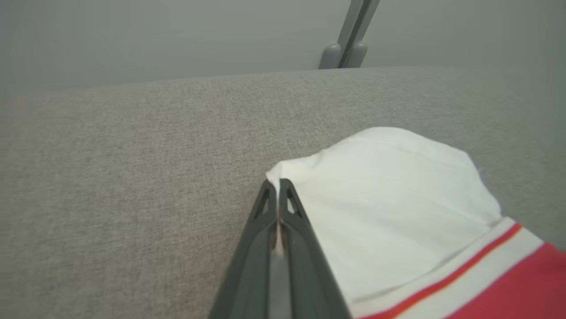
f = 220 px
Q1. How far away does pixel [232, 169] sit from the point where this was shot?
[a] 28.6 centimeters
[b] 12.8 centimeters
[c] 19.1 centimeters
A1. b

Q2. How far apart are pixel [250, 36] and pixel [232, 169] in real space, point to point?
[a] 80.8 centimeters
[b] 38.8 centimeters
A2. b

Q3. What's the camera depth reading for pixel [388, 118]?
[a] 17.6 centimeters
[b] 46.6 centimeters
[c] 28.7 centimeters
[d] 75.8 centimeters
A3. a

